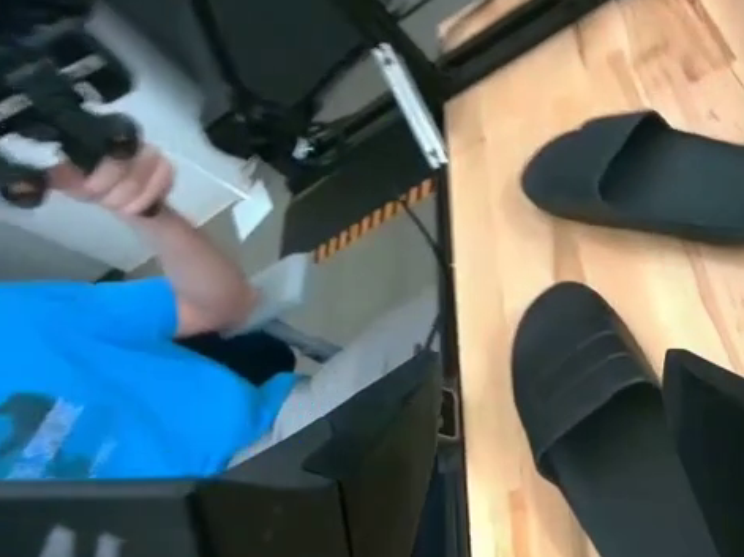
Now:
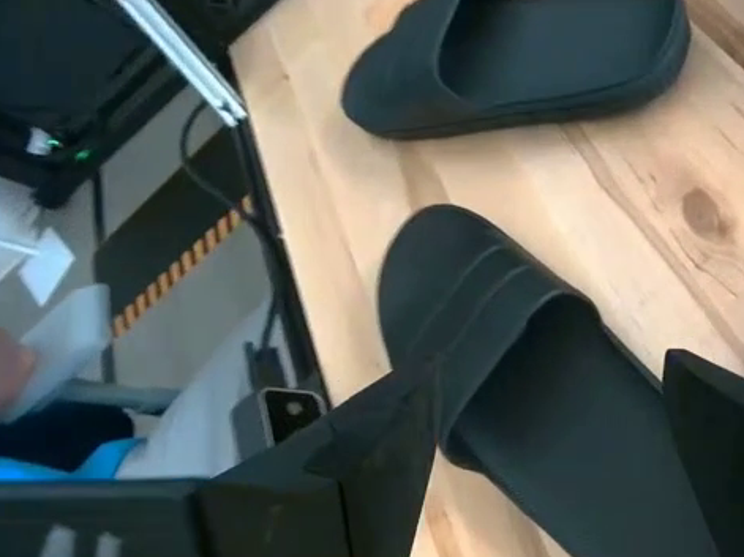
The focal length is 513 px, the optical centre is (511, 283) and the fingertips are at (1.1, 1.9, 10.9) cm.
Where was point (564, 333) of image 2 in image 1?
[642, 406]
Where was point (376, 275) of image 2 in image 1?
[516, 325]
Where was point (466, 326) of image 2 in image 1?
[572, 385]
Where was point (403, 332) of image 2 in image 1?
[527, 372]
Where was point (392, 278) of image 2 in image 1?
[527, 331]
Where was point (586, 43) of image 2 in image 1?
[718, 186]
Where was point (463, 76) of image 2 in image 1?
[619, 185]
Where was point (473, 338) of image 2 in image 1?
[575, 395]
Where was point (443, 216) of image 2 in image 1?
[575, 293]
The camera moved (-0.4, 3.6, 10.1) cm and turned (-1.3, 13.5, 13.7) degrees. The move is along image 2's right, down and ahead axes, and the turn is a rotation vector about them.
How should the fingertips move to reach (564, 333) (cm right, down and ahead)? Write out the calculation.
Match in image 1: (642, 406)
Lens distortion: small
With the camera's turn undone = (642, 406) rotated by (1.3, -13.5, -13.7) degrees = (542, 371)
Disparity in y = 371 - 333 = 38 px
Pixels from centre = 371 - 283 = 88 px
Depth = (focal length · move down - pixels from centre · move ahead) / disparity = (513 · 3.6 - 88 · 10.1) / 38 = (1846.8 - 888.8) / 38 = 958 / 38 = 25.2 cm
Right of the camera = (x - centre x) · depth / focal length = (564 - 511) · 25.2 / 513 = 2.6 cm
Down from the camera = (y - centre y) · depth / focal length = (333 - 283) · 25.2 / 513 = 2.5 cm
From the fingertips = (right, down, depth) - fingertips = (2.6, 2.5, 25.2) - (1.1, 1.9, 10.9) = (1.5, 0.6, 14.3) cm
Between the fingers? no
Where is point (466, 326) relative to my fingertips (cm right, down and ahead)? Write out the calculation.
Match in image 1: (572, 385)
Lens distortion: small
With the camera's turn undone = (572, 385) rotated by (1.3, -13.5, -13.7) degrees = (473, 370)
Disparity in y = 370 - 326 = 44 px
Pixels from centre = 370 - 283 = 87 px
Depth = (focal length · move down - pixels from centre · move ahead) / disparity = (513 · 3.6 - 87 · 10.1) / 44 = (1846.8 - 878.7) / 44 = 968.1 / 44 = 22.0 cm
Right of the camera = (x - centre x) · depth / focal length = (466 - 511) · 22.0 / 513 = -1.9 cm
Down from the camera = (y - centre y) · depth / focal length = (326 - 283) · 22.0 / 513 = 1.8 cm
From the fingertips = (right, down, depth) - fingertips = (-1.9, 1.8, 22.0) - (1.1, 1.9, 10.9) = (-3.0, -0.1, 11.1) cm
Between the fingers? no
